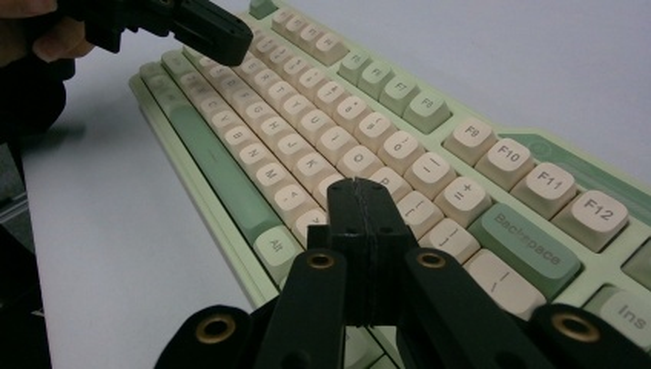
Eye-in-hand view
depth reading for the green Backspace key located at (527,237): 5 inches
